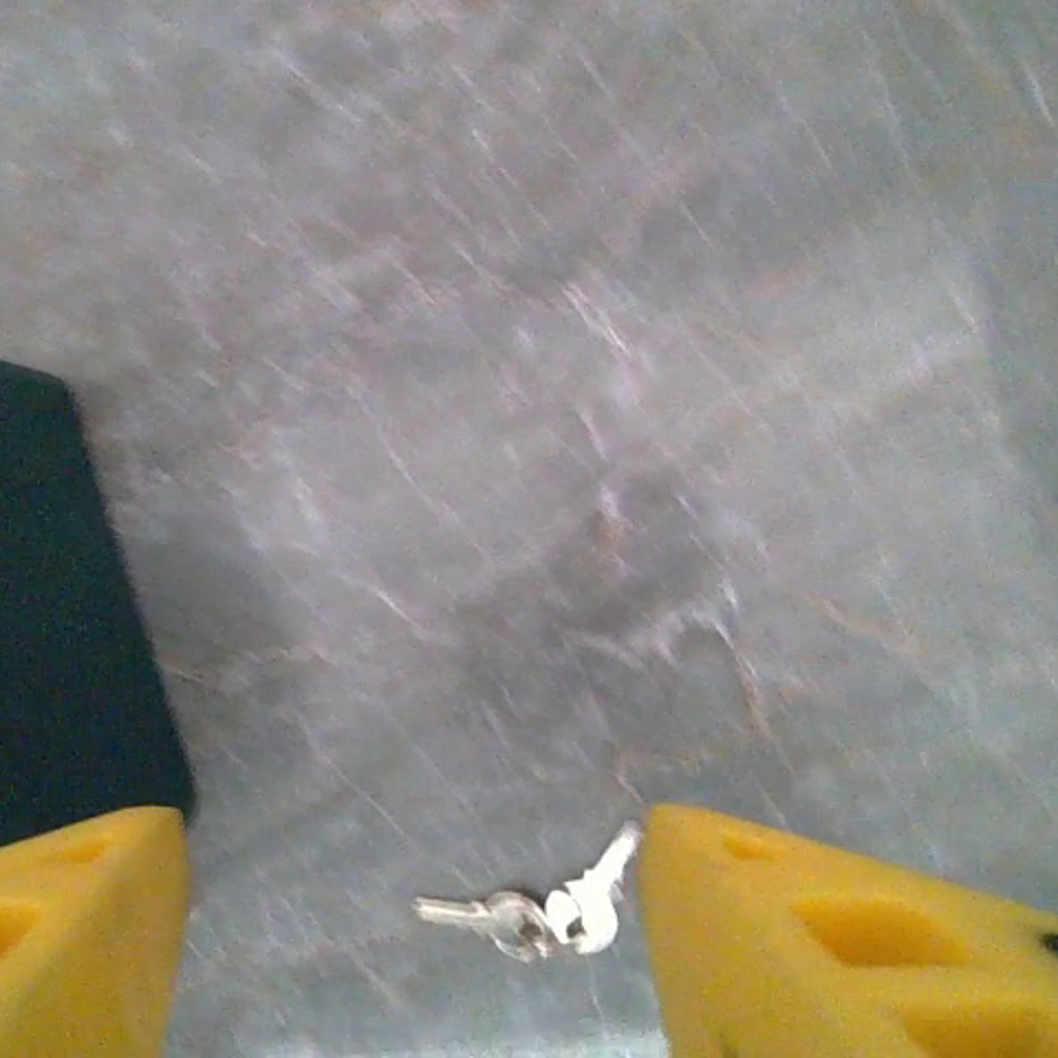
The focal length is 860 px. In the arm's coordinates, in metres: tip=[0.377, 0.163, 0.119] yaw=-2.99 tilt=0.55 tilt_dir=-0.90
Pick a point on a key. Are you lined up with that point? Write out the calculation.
Key: at (587, 902)
Going straight down, the gripper lands at: (542, 689)
Offset right in the picture ≈ 0.010 m
Offset up in the picture ≈ -0.046 m
Picture right, in the arm's axes = (cos(yaw), sin(yaw)) = (cos(-2.99), sin(-2.99)) = (-0.989, -0.151)
Picture up, in the arm's axes = (-sin(yaw), cos(yaw)) = (0.151, -0.989)
Move = offset right × picture right + offset up × picture up = 0.010 × (-0.989, -0.151) + (-0.046) × (0.151, -0.989) = (-0.017, 0.044) m
Goal = tip + move = (0.377, 0.163) + (-0.017, 0.044) = (0.360, 0.207) m
Distance to move = √((-0.017)² + 0.044²) = 0.047 m
Lined up (within 0.02 m)? 0.047 ≥ 0.02, so no
